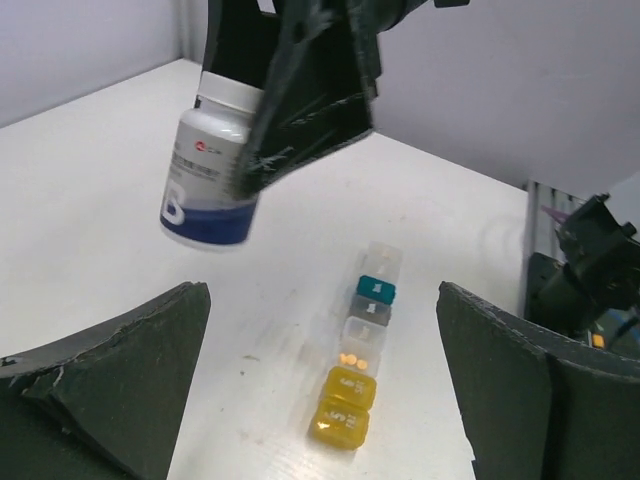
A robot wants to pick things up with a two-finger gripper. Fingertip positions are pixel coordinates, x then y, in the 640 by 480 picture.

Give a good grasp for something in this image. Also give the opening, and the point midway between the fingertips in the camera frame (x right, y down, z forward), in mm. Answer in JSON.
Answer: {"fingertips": [[333, 320], [392, 341]], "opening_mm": 62, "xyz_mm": [42, 86, 391]}

